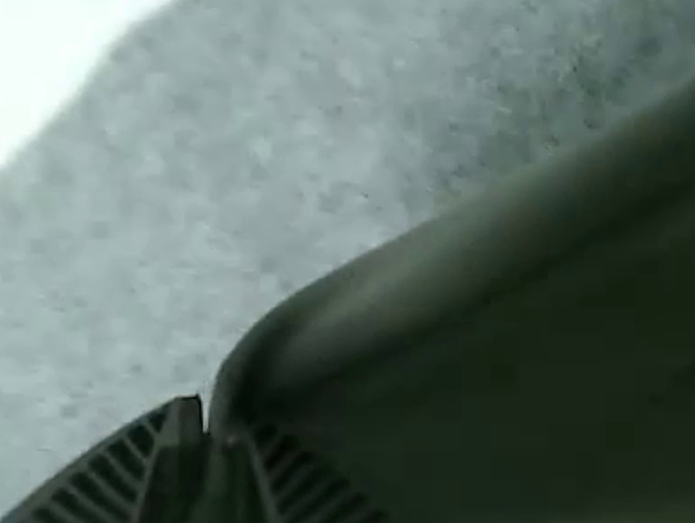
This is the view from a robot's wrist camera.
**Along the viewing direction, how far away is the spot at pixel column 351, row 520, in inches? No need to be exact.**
The depth is 4 in.

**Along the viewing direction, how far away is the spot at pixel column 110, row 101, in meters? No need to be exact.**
Its depth is about 0.25 m.

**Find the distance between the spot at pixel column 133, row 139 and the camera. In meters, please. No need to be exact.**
0.25 m.

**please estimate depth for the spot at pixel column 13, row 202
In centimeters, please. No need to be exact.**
That's 26 cm.

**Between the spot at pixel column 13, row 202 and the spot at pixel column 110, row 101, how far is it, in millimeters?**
Somewhere around 47 mm.

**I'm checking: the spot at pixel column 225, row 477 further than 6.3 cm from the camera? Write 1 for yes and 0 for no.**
1

